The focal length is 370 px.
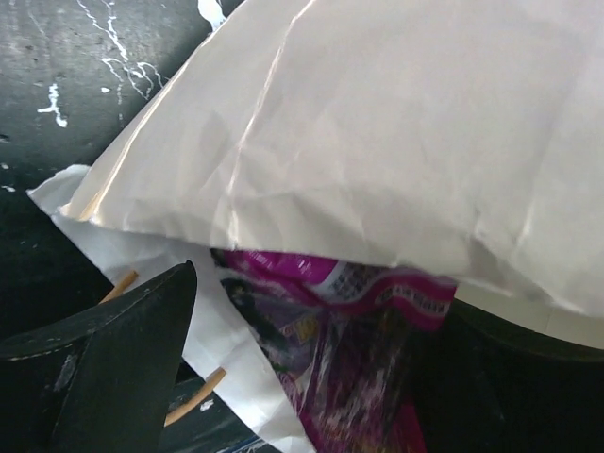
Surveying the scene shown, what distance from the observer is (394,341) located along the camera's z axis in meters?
0.108

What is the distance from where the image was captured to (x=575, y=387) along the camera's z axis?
0.170 ft

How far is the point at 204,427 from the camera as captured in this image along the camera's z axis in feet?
0.708

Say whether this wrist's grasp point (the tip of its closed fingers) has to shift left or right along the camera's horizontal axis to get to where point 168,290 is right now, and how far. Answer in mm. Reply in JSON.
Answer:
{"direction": "left", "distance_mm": 40}

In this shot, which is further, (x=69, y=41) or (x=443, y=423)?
(x=69, y=41)

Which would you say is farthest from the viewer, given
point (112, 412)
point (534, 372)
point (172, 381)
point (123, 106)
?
point (123, 106)

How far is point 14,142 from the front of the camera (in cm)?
13.8

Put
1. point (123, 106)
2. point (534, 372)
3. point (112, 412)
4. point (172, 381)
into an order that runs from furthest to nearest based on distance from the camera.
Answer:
point (123, 106), point (172, 381), point (112, 412), point (534, 372)

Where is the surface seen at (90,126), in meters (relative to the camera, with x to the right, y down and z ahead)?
(-0.084, -0.042, 0.150)

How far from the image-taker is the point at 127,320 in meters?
0.094

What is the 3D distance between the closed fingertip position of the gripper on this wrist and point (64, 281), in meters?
0.098

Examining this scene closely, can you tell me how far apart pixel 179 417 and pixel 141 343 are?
0.124 metres

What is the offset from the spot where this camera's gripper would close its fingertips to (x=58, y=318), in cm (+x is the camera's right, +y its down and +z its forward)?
(-10.1, 2.0, 1.0)

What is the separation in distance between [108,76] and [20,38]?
3.0cm

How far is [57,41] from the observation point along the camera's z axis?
0.454ft

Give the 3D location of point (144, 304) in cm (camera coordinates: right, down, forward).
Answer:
(-4.2, 2.1, 10.3)

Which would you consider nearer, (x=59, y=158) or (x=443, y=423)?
(x=443, y=423)

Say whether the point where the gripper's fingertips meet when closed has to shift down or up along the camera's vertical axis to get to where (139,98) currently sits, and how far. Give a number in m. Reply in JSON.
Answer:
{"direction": "up", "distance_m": 0.075}

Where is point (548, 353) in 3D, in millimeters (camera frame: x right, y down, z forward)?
(46, 23, 66)

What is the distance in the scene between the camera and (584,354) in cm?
6.6

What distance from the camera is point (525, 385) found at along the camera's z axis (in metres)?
0.063

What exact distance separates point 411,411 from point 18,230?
0.159 meters

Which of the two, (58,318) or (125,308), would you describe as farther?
(58,318)

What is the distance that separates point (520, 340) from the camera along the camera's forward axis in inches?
3.03

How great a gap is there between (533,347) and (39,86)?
0.176 metres

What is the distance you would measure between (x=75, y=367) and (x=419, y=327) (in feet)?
0.274

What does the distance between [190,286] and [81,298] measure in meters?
0.056
